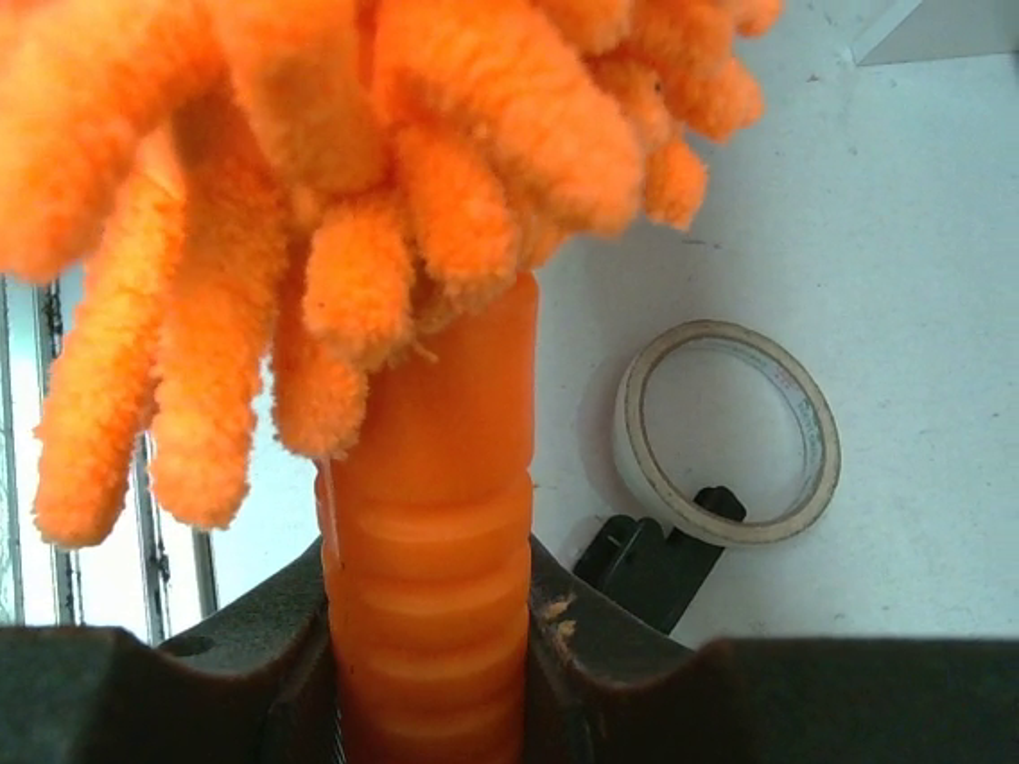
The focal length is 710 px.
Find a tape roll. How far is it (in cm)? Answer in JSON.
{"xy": [637, 465], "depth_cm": 26.7}
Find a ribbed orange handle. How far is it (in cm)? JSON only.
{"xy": [427, 551], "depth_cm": 7.4}
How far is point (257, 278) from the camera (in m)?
0.057
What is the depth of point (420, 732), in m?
0.083
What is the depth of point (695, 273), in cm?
30.5
